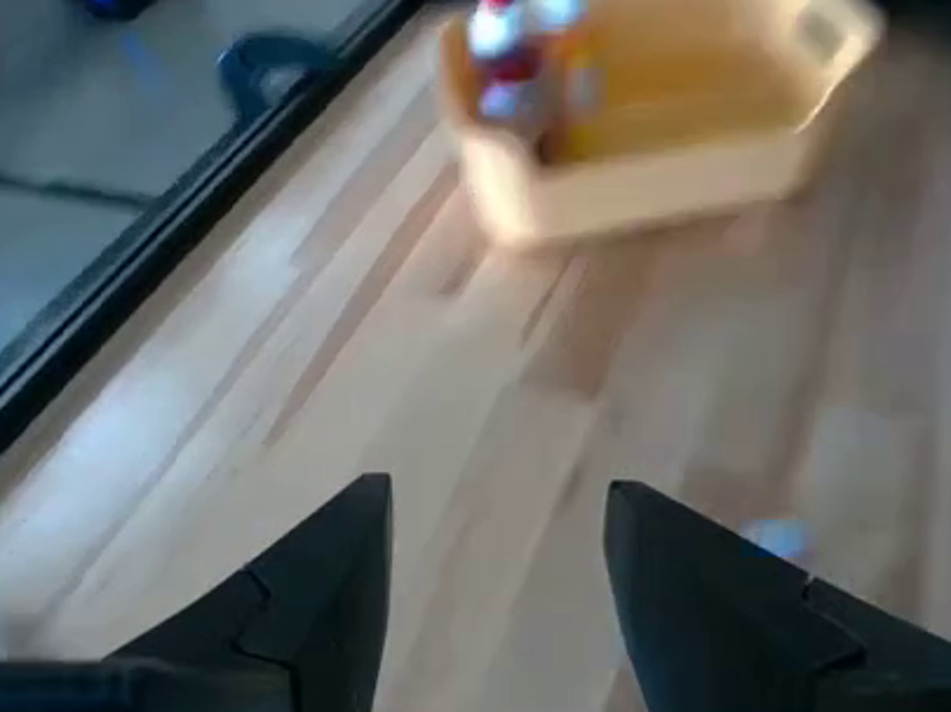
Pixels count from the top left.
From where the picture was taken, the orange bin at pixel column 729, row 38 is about 447 millimetres away.
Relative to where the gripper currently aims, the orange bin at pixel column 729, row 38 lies 157 millimetres right and 95 millimetres up.
